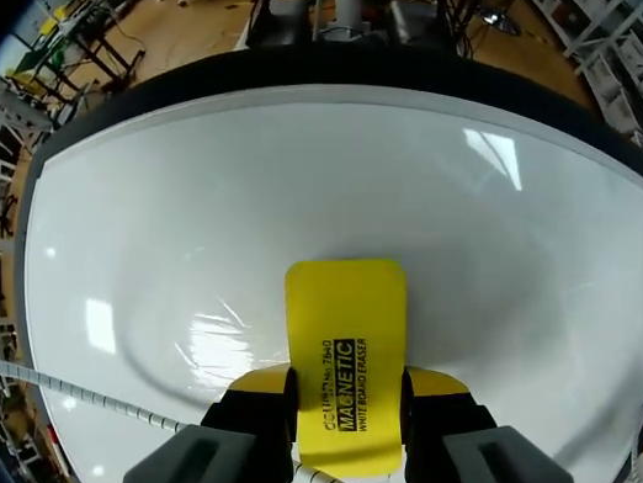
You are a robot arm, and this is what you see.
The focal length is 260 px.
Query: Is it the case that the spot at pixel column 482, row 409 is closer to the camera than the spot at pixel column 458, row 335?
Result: Yes
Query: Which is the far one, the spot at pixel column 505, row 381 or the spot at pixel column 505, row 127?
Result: The spot at pixel column 505, row 127 lies farther out.
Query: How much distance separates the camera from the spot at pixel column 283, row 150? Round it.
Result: The depth is 14 cm.
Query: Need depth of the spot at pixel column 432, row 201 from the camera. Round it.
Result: Approximately 13 cm.
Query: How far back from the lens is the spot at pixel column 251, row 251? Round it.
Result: Depth: 13 cm.
